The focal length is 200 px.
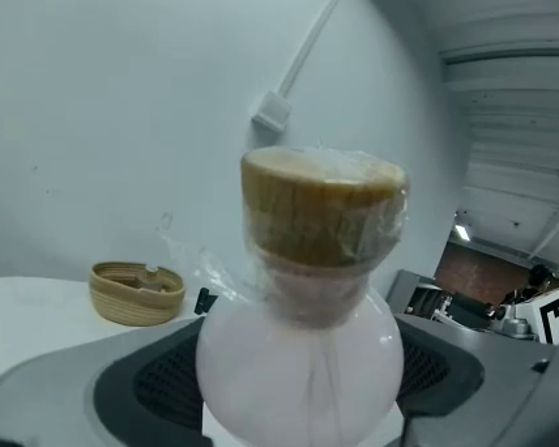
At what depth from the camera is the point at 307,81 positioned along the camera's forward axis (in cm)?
54.2

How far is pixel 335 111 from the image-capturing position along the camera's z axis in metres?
0.615

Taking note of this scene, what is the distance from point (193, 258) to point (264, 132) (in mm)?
401

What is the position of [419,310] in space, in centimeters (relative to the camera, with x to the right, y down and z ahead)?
(99.7, 63.2, 114.9)

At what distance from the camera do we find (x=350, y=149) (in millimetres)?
686

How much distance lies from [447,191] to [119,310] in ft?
6.328

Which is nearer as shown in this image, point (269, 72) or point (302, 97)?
point (269, 72)

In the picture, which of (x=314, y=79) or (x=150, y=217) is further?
(x=314, y=79)

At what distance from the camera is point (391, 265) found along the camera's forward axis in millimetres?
1020

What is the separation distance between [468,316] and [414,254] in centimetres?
214.4

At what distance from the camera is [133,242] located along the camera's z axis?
0.442m

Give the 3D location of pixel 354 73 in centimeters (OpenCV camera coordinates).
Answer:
(27.5, -57.1, 60.9)

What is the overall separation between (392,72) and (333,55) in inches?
14.92

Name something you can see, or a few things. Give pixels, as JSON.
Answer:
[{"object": "small bottle", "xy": [299, 367]}]

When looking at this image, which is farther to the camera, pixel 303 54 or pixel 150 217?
pixel 303 54

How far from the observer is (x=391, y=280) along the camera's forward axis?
1057 millimetres

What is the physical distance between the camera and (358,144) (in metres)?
0.699

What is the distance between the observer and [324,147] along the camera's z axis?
63.2 centimetres
